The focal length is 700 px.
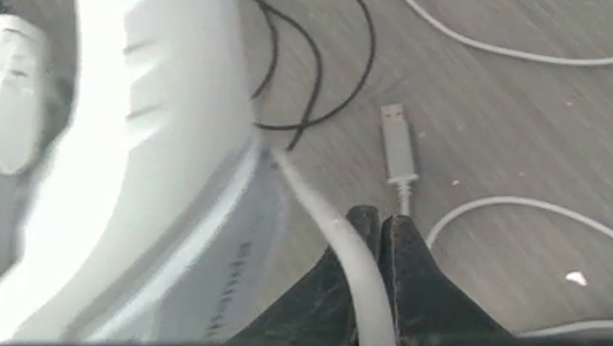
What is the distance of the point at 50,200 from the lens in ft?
0.508

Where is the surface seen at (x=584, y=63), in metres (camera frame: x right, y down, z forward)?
(0.156, -0.061, 0.371)

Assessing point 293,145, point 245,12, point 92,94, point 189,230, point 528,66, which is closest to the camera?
point 92,94

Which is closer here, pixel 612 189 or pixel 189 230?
pixel 189 230

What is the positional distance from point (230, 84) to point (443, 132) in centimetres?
24.4

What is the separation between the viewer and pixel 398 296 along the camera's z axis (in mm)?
95

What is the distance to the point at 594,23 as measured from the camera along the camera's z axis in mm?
385

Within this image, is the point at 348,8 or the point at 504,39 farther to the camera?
the point at 348,8

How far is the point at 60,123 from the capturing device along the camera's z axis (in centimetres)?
15.9

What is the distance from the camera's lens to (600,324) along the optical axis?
0.341 metres

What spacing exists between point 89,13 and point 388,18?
300mm

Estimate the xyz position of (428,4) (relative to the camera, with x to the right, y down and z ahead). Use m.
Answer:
(0.076, -0.104, 0.420)

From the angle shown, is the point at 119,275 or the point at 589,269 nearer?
the point at 119,275

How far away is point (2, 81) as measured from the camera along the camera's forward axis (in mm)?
149

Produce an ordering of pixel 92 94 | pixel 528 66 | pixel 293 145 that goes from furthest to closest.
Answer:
pixel 293 145 > pixel 528 66 > pixel 92 94

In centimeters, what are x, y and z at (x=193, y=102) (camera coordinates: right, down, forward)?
(-2.5, -1.6, 16.3)

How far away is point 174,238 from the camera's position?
0.552ft

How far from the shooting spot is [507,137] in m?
0.384

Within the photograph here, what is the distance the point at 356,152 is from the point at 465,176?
0.217ft

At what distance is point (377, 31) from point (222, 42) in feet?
0.887

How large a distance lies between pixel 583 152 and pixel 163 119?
281mm

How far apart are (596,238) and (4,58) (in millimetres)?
304

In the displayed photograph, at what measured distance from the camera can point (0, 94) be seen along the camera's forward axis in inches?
5.90
